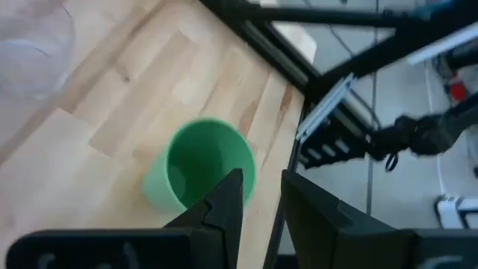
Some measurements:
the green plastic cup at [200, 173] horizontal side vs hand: left
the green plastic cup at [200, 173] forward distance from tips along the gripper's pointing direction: 7 inches
